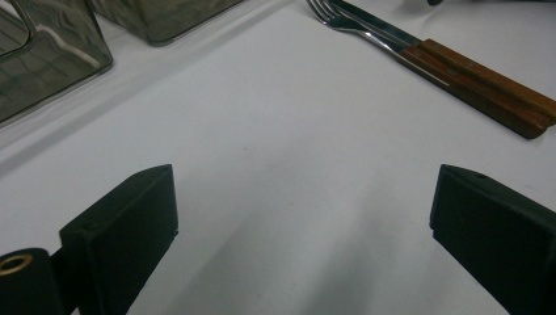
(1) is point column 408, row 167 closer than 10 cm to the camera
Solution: no
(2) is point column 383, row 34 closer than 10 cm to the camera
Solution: no
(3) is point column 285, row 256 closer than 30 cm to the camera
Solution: yes
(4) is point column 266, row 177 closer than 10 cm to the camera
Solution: no
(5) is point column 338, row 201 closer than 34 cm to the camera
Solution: yes
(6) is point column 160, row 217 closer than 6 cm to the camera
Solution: no
